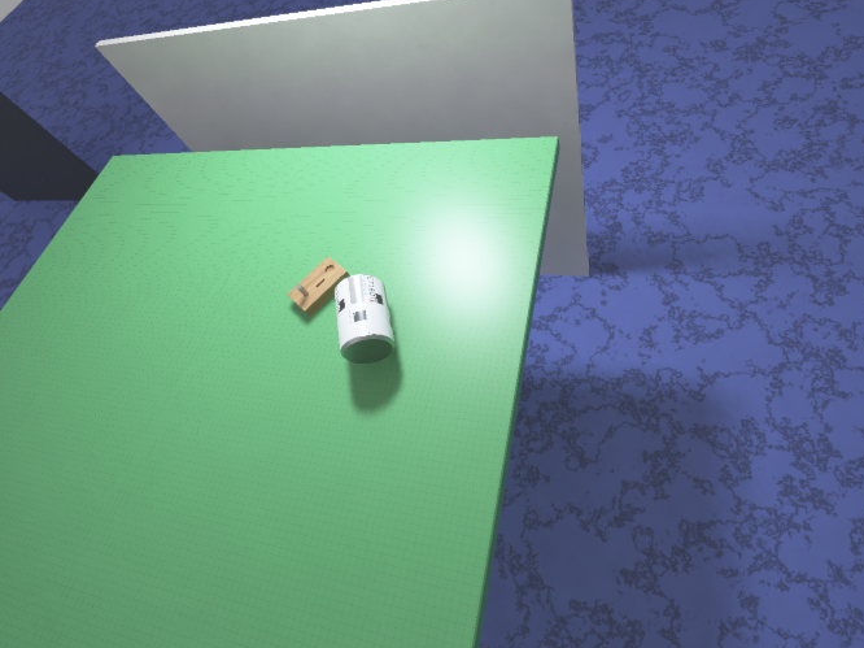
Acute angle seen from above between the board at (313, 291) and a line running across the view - 44°
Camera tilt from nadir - 33°
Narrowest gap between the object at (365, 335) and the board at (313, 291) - 44 millimeters
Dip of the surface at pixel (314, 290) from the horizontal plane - 4°
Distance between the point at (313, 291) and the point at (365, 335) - 181 millimeters
